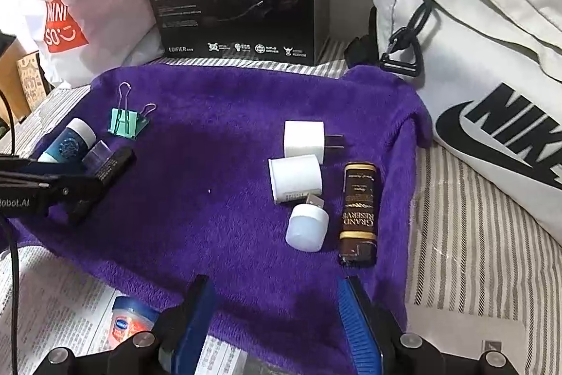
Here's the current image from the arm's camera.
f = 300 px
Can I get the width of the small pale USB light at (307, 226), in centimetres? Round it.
2cm.
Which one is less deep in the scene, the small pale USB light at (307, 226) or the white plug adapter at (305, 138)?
The small pale USB light.
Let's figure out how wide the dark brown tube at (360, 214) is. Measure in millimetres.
23mm.
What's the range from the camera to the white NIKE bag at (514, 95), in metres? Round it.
0.14m.
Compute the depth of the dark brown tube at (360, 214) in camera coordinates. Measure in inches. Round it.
7in.
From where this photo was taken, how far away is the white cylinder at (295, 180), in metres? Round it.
0.19m.
